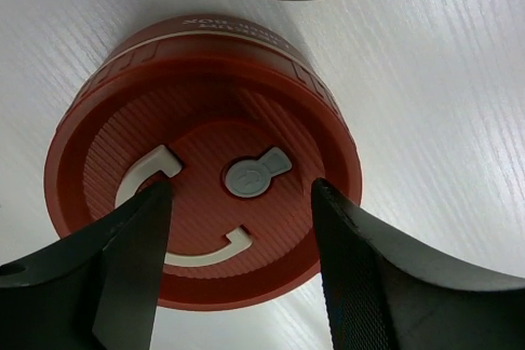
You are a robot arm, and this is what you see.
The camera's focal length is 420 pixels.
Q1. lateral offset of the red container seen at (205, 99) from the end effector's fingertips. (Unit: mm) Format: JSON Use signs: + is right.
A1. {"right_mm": -11}

